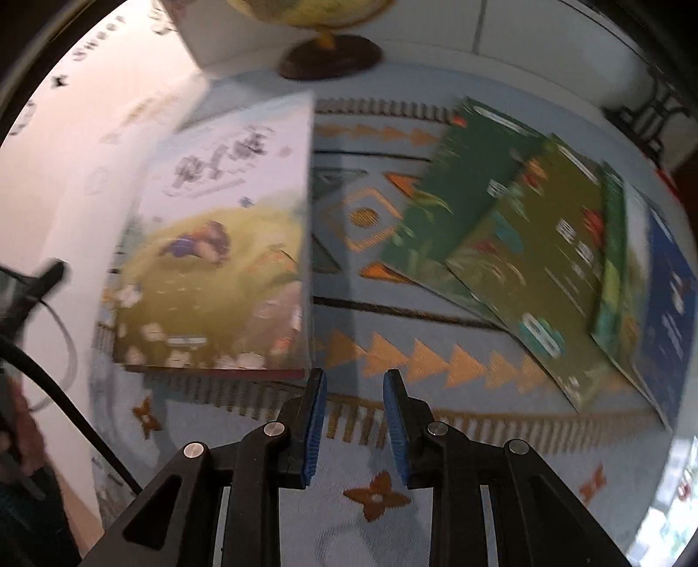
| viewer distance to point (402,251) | 16.8 cm |
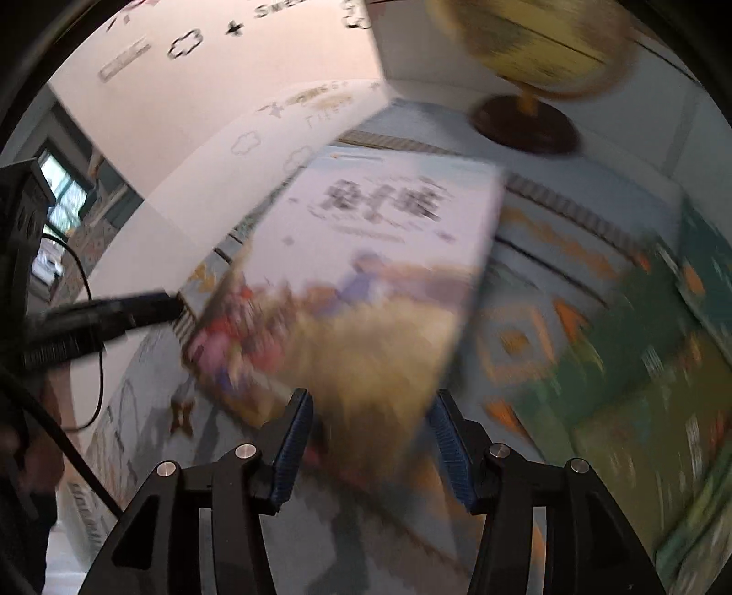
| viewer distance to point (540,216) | 17.3 cm |
